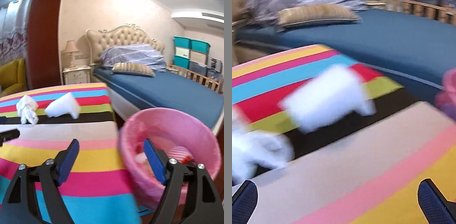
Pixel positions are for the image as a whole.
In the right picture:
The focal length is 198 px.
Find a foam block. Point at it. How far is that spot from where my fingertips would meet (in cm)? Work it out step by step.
Where the fingertips would meet: pixel (337, 179), depth ≈ 13.1 cm
Foam block: pixel (329, 102), depth ≈ 20.6 cm
Ahead = object depth - fingertip depth = 20.6 - 13.1 = 7.5 cm
Right of the fingertips ≈ -0.8 cm
Down from the fingertips ≈ -6.1 cm
Straight-line distance = √(ahead² + right² + down²) = √(7.5² + (-0.8)² + (-6.1)²) = 9.7 cm
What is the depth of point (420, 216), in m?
0.146
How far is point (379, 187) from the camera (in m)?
0.171
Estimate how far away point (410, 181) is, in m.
0.174
